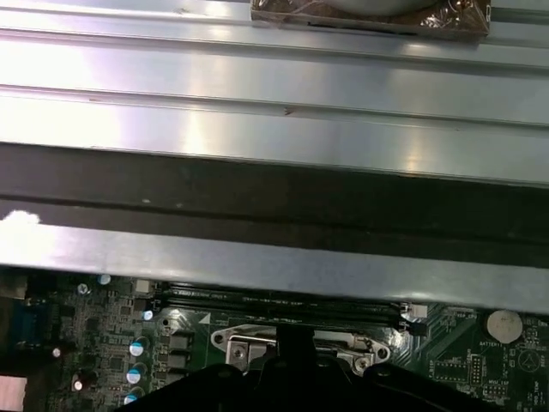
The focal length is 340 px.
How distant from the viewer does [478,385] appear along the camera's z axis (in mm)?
192

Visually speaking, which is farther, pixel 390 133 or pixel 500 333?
pixel 390 133

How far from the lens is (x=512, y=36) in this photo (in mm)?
235

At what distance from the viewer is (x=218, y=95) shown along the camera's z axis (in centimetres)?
23.4

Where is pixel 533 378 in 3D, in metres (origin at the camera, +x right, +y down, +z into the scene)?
(0.149, 0.096, 0.192)

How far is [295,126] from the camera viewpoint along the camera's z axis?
235 millimetres

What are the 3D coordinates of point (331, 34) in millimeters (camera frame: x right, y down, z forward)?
(41, -121, 234)

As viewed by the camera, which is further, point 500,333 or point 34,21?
point 34,21

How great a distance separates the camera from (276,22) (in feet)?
0.764

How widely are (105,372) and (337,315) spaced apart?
138mm

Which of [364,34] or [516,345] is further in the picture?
[364,34]

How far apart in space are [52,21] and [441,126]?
28.0 cm

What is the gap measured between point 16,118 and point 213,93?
0.443 feet

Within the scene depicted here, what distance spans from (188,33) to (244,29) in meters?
0.039

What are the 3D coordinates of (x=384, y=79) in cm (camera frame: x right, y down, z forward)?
(7.8, -9.1, 23.5)

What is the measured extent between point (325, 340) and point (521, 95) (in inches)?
8.41

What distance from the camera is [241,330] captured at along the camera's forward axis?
0.636ft

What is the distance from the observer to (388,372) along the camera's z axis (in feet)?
0.348

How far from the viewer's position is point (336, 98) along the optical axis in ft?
0.772

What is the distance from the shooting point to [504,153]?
0.759 ft

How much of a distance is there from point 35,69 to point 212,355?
0.225 meters
